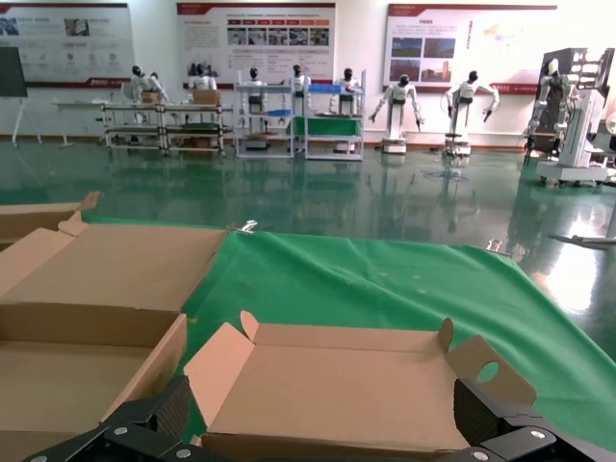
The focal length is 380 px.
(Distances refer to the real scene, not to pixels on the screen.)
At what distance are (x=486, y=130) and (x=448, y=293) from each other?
586.7 centimetres

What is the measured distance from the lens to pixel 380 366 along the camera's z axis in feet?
1.37

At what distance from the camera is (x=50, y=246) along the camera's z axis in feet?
1.82

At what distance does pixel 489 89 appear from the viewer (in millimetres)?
4754

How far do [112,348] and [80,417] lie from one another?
10.6cm

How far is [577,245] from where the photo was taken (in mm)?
2616

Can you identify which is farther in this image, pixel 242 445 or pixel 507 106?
pixel 507 106

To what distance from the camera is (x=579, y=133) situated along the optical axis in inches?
152.24

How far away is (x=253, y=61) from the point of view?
5.89 meters

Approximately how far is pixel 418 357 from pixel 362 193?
3.36m

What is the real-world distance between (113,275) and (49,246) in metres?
0.14

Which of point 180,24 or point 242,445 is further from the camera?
point 180,24

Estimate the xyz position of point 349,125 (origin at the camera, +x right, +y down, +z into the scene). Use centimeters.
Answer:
(54.1, -144.7, 510.3)

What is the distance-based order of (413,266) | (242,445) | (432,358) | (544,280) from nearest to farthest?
1. (242,445)
2. (432,358)
3. (413,266)
4. (544,280)

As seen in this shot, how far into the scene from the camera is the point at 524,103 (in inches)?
216.76

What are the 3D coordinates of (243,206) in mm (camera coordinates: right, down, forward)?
(-585, -228, 3307)

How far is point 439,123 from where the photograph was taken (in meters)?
5.76

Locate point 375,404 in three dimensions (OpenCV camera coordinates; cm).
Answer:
(6.3, 16.4, 35.7)

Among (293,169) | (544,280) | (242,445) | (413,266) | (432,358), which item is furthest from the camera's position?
(293,169)

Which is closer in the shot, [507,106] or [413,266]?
[413,266]

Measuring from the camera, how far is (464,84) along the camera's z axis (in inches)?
191.74

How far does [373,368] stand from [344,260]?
0.32m

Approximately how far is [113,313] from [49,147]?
6.68 m
